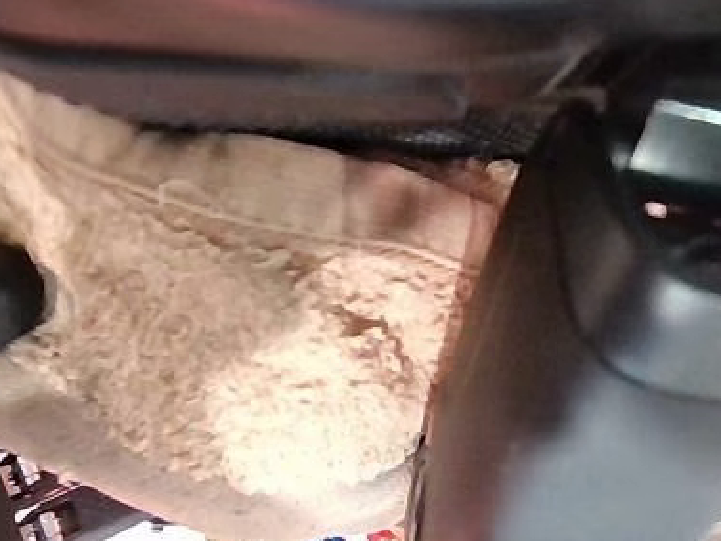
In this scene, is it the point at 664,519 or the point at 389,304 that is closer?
the point at 664,519

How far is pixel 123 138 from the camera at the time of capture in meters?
0.096

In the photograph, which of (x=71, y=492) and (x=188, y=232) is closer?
(x=188, y=232)

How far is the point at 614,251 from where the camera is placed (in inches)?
2.15

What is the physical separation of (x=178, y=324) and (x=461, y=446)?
0.056 m

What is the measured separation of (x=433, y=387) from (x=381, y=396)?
11 millimetres

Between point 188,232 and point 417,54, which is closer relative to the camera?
point 417,54

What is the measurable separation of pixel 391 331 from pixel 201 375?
0.037m

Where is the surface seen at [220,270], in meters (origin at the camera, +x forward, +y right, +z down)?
(0.100, -0.023, 0.000)

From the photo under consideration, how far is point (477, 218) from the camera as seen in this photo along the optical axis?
93 mm

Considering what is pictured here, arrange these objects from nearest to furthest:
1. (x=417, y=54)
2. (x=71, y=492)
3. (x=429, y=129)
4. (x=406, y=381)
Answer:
(x=417, y=54) → (x=429, y=129) → (x=406, y=381) → (x=71, y=492)

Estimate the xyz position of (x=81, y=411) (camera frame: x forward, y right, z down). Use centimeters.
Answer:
(11.8, -5.5, 2.9)

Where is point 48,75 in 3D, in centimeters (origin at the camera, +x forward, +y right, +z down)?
(6.6, -3.3, -2.0)

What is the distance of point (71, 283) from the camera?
0.109 metres

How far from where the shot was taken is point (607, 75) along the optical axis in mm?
58

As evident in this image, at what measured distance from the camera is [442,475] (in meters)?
0.085

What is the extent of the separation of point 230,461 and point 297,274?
0.142ft

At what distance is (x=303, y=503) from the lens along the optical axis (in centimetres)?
11.8

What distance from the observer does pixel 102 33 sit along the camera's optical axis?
58mm

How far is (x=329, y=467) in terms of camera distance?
0.113m

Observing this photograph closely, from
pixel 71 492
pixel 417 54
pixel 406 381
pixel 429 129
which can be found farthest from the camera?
pixel 71 492
